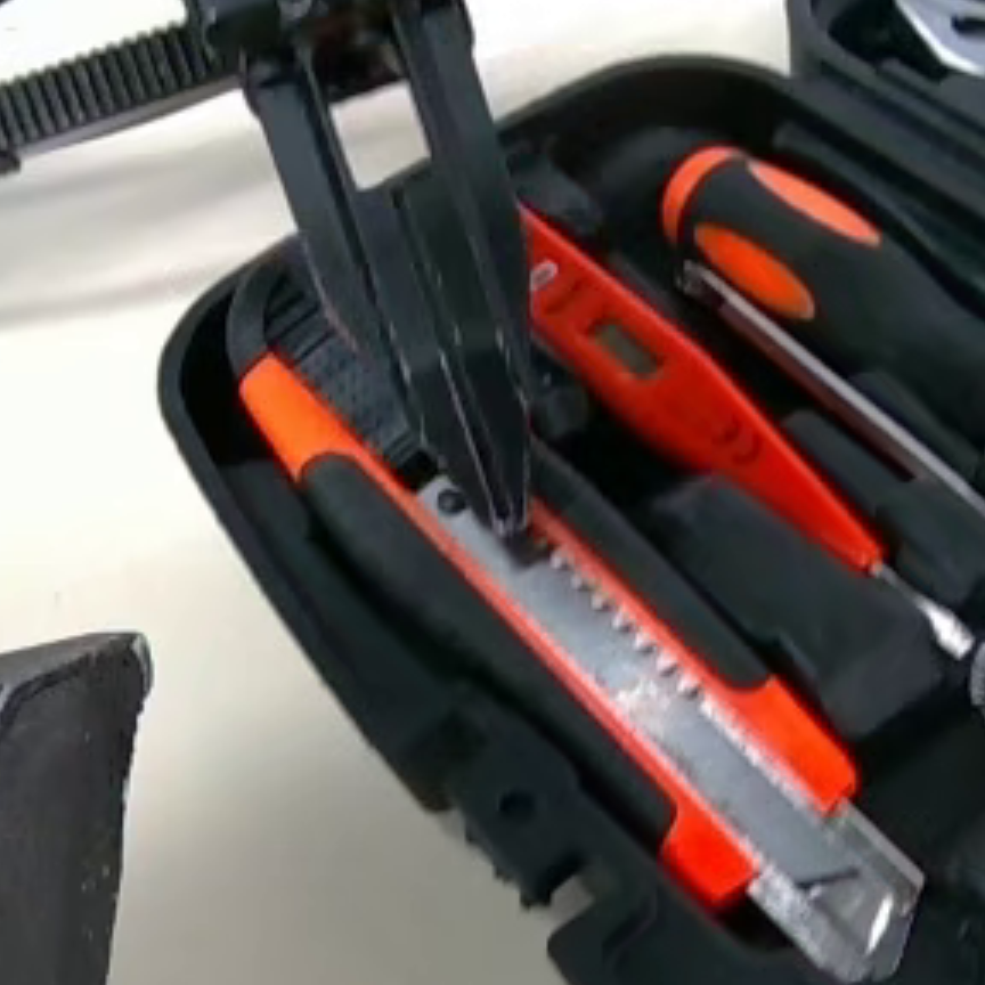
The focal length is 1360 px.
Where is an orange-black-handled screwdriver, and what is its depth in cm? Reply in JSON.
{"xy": [802, 251], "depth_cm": 23.7}
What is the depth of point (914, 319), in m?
0.227
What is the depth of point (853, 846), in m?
0.179
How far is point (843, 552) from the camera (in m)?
0.206
